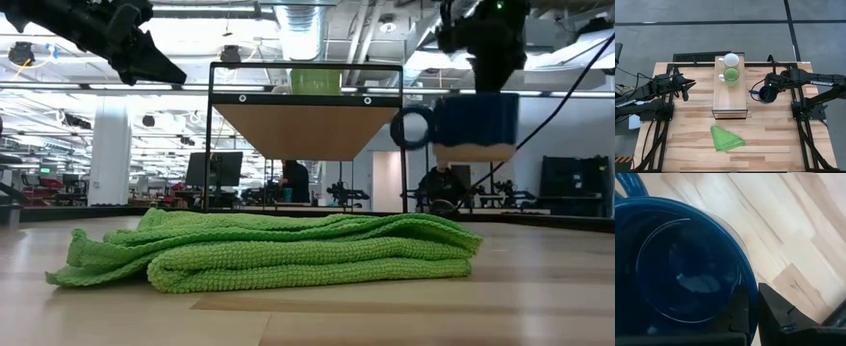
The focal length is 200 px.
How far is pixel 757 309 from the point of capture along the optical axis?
0.09 meters

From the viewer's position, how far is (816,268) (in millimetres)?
308

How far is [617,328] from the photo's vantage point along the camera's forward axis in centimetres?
12.7

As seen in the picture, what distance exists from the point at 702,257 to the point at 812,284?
22.0cm

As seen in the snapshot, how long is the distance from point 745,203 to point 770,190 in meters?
0.04

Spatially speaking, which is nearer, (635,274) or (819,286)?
(635,274)

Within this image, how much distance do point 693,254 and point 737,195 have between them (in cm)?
16.2

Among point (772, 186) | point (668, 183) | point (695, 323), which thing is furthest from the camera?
point (772, 186)

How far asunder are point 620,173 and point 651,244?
0.05m

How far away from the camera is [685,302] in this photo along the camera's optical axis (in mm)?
157

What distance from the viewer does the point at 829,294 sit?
315 mm

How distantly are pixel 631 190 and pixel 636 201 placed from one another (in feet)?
0.09

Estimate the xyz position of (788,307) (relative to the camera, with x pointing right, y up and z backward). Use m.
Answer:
(0.022, -0.018, -0.077)

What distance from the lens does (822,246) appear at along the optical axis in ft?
1.01

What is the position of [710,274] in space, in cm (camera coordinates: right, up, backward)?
(-1.5, -1.1, -15.3)

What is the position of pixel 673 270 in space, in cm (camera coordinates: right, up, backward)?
(-4.5, -0.9, -15.4)

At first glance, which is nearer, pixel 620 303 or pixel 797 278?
pixel 620 303

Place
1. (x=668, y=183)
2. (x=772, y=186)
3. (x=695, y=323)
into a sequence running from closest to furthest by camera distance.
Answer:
(x=695, y=323), (x=668, y=183), (x=772, y=186)

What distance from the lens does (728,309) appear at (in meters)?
0.07

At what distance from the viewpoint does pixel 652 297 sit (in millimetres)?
154

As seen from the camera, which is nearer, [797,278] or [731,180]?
[731,180]

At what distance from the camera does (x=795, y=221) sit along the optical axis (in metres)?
0.30

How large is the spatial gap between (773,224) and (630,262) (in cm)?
20.9
